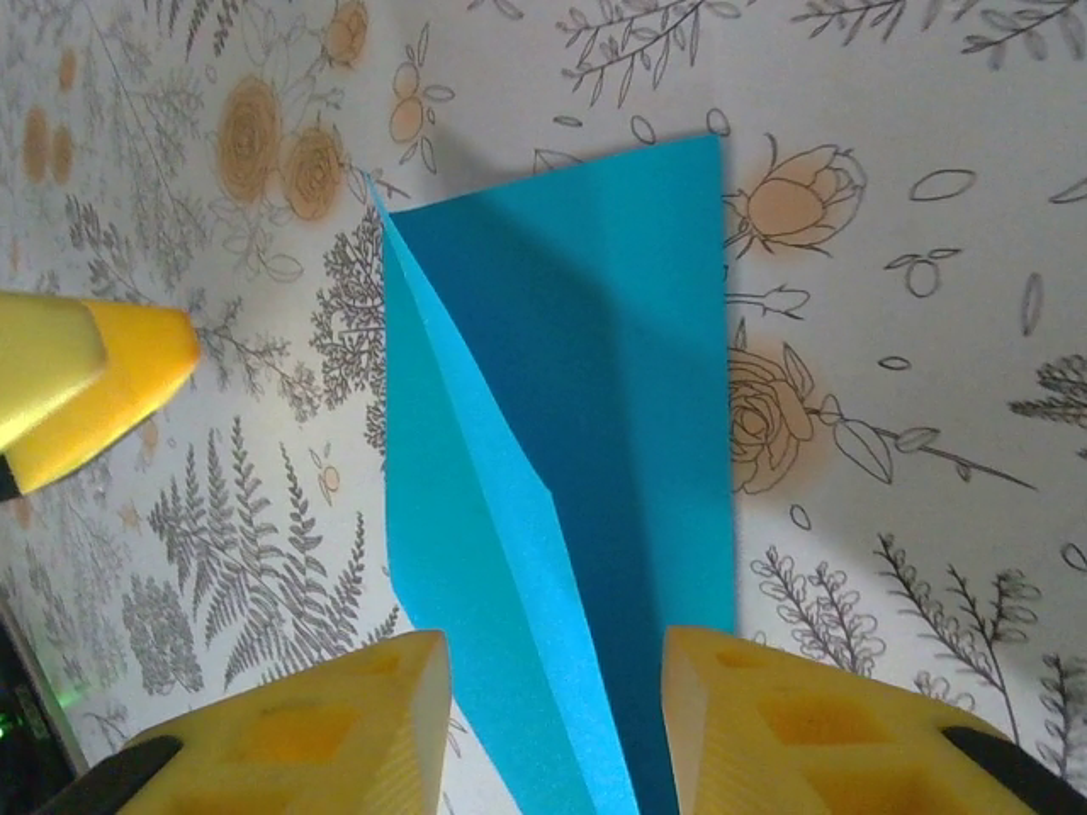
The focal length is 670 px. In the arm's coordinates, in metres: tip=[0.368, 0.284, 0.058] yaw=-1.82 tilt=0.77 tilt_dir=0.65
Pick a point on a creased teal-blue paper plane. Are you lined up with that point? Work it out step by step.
Creased teal-blue paper plane: at (561, 510)
Going straight down, the gripper lands at: (678, 597)
Gap right in the image ~ -0.024 m
Gap up in the image ~ 0.016 m
Image right, in the arm's axes = (cos(yaw), sin(yaw)) = (cos(-1.82), sin(-1.82)) = (-0.247, -0.969)
Image up, in the arm's axes = (-sin(yaw), cos(yaw)) = (0.969, -0.247)
Move = gap right * image right + gap up * image up = -0.024 * (-0.247, -0.969) + 0.016 * (0.969, -0.247) = (0.021, 0.019) m
Goal = tip + move = (0.368, 0.284) + (0.021, 0.019) = (0.389, 0.303) m
Length of the move = sqrt(0.021**2 + 0.019**2) = 0.028 m
Lined up (within 0.02 m)? 0.028 >= 0.02, so no
